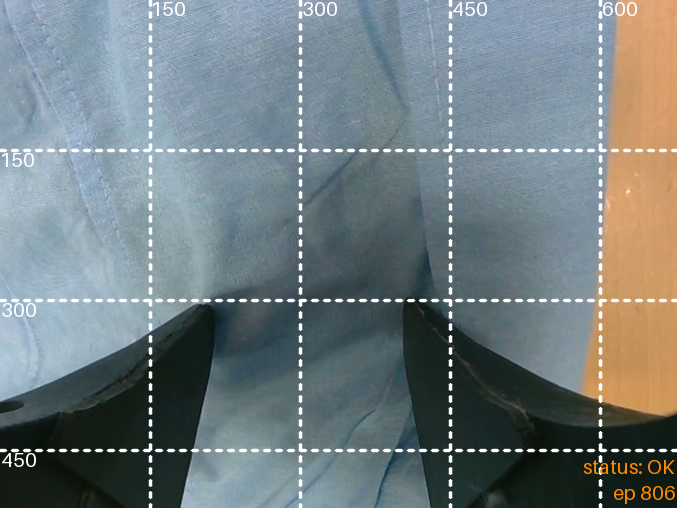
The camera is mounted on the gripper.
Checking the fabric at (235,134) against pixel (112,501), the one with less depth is pixel (112,501).
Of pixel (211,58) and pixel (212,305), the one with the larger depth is pixel (212,305).
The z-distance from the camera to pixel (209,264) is 5.7 inches.
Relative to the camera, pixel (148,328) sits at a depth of 6.3 inches.
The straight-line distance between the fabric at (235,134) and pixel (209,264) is 1.5 inches.
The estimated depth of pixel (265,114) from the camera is 5.1 inches.
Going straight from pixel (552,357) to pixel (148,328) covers 4.9 inches.
